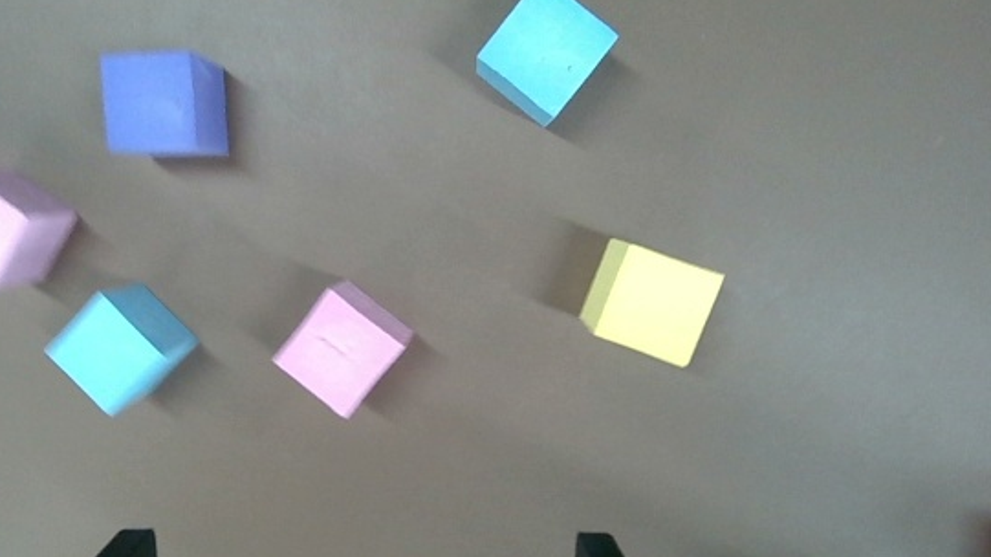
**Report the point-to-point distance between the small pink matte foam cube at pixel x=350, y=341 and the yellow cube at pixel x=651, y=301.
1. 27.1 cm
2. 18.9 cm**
2

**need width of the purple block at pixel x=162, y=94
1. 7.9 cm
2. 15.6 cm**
1

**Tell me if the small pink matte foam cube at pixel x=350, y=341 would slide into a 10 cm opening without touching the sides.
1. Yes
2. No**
1

